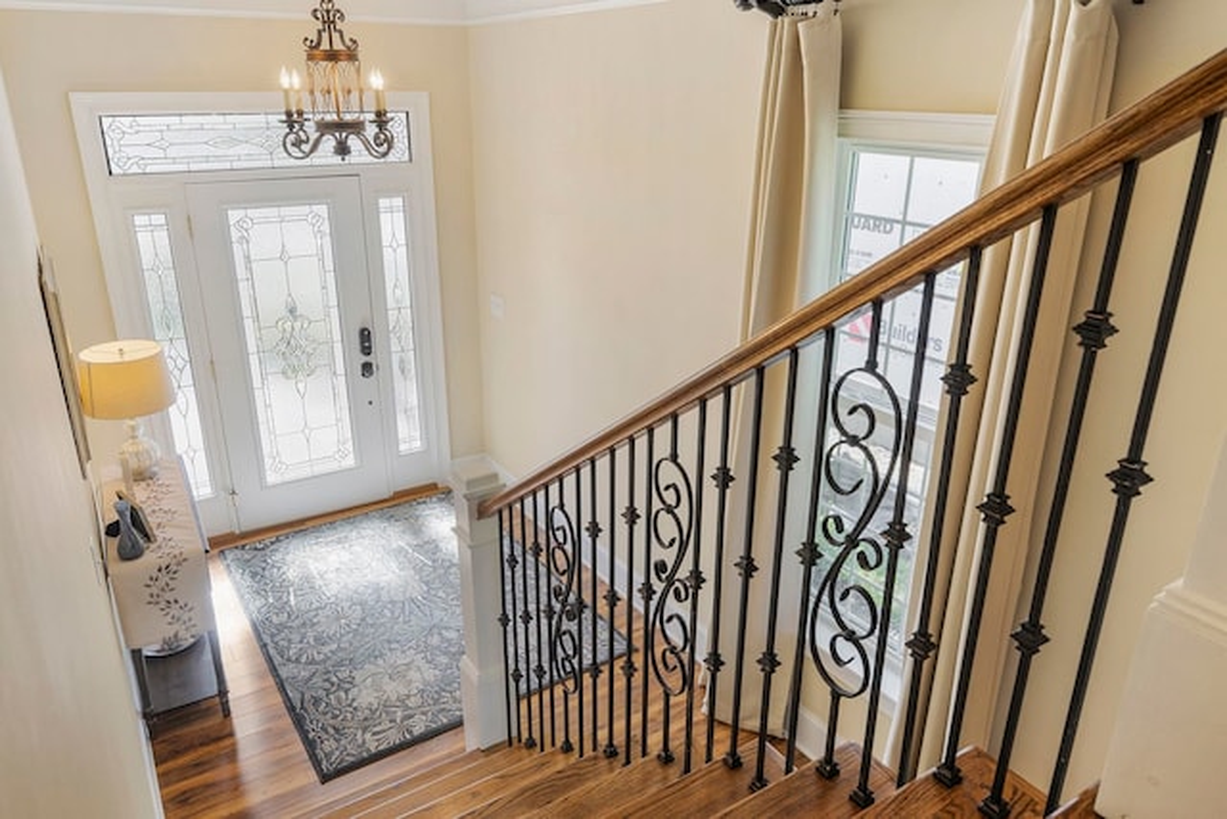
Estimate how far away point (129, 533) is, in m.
3.676
